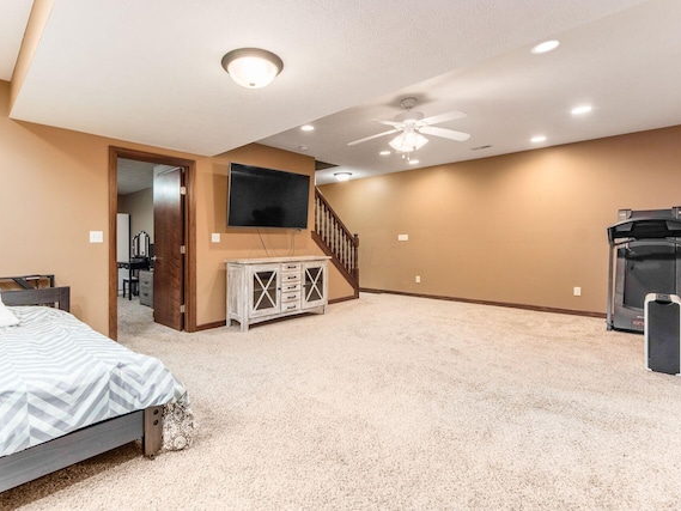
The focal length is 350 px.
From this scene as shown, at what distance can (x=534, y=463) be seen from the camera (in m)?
1.76

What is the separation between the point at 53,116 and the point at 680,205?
22.8 ft

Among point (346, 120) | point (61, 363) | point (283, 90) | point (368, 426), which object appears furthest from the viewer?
point (346, 120)

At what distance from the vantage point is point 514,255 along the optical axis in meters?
5.84

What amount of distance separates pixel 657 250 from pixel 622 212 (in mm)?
613

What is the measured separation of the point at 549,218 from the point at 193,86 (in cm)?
526

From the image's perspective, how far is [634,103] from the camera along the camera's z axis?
3.82 m

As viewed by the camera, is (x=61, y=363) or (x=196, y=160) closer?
(x=61, y=363)

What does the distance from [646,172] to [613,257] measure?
1.17 meters

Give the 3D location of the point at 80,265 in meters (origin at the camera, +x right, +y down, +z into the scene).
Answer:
(-2.58, 0.10, 3.33)

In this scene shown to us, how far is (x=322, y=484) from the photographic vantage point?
5.11 ft

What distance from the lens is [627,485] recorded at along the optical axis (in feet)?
5.33

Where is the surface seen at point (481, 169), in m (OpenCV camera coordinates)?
(2.40, -1.48, 6.12)

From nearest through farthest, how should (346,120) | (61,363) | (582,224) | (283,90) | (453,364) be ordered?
(61,363) < (283,90) < (453,364) < (346,120) < (582,224)

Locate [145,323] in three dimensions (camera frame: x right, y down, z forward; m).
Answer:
(-2.65, 0.92, 4.59)

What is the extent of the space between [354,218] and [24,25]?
6.18m

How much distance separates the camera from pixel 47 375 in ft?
4.72

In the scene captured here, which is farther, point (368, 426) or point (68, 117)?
point (68, 117)

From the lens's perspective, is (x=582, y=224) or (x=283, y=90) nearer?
(x=283, y=90)

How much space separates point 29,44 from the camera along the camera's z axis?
2.12 m

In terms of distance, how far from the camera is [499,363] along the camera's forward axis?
127 inches

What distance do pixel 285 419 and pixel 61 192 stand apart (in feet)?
9.89

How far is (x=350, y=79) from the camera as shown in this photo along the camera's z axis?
2.38 m
